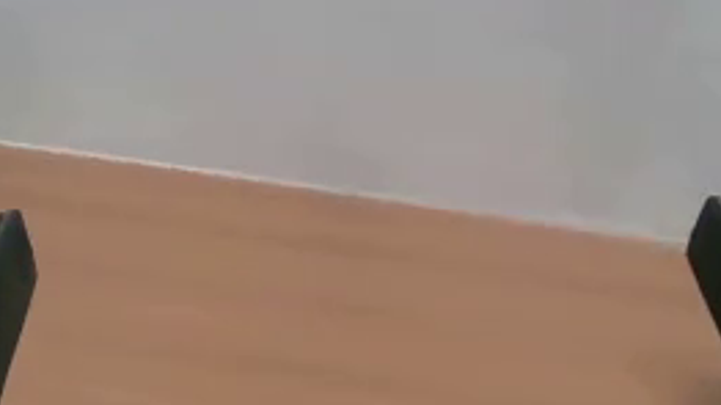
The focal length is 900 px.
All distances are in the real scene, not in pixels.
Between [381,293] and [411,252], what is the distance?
8.5 cm

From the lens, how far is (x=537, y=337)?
0.705m

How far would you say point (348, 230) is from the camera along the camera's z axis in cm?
82.7

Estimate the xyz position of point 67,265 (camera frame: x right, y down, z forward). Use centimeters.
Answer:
(-23.8, 5.1, 70.2)

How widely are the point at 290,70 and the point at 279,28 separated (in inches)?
1.63

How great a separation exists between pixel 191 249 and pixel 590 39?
1.343 ft

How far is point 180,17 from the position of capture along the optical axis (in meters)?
0.853

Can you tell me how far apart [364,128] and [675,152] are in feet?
0.991

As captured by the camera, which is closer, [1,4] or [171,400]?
[171,400]

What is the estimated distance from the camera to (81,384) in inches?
22.84

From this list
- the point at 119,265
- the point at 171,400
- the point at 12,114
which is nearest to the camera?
the point at 171,400

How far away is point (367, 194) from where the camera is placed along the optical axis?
35.63 inches

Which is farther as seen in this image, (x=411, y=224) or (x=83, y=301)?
(x=411, y=224)

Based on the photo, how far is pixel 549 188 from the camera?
0.909m

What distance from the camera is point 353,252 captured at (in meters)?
0.790

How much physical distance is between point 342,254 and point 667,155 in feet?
1.121

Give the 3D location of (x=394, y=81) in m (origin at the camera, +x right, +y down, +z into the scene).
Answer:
(0.031, -0.116, 0.868)

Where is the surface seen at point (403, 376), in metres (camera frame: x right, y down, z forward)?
(0.030, 0.125, 0.637)

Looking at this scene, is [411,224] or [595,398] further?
[411,224]

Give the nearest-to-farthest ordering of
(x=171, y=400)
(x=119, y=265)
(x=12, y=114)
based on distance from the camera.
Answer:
(x=171, y=400), (x=119, y=265), (x=12, y=114)

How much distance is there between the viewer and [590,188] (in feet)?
2.973

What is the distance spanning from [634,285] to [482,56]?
252 millimetres

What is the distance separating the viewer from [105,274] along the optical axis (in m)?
0.705
